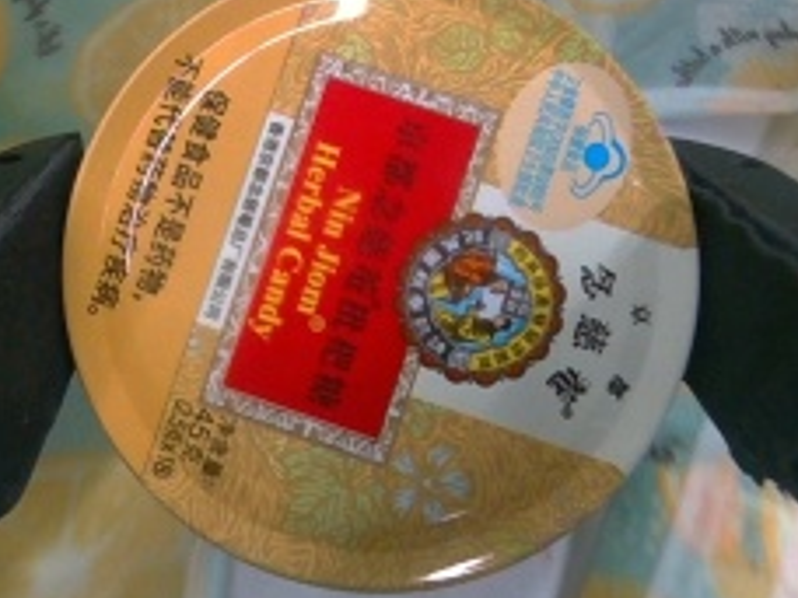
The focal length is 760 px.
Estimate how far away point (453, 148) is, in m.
0.077
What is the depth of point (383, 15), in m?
0.078
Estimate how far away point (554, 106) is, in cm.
7.7
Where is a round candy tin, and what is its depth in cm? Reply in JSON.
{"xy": [379, 253], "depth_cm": 7.6}
